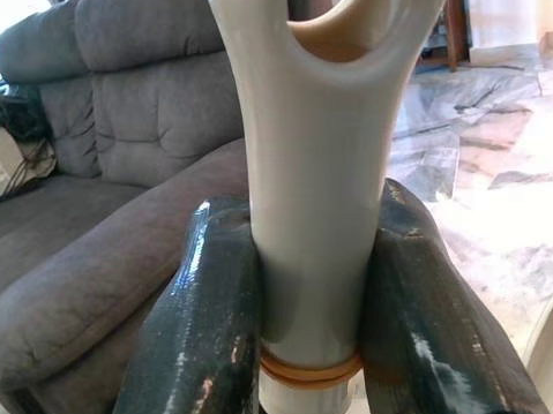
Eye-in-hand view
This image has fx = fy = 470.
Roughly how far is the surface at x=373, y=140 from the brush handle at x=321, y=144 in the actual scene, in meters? Estimated: 0.008 m.
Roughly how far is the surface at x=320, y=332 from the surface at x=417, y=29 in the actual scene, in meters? Estimated: 0.051 m.
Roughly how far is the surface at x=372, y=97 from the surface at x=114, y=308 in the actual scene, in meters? Estimated: 0.720 m.
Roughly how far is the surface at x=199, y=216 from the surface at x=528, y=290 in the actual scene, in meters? Estimated: 1.217 m.
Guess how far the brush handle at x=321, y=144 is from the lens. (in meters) Roughly 0.062 m from the viewpoint.
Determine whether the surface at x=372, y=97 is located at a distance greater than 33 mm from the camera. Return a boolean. true
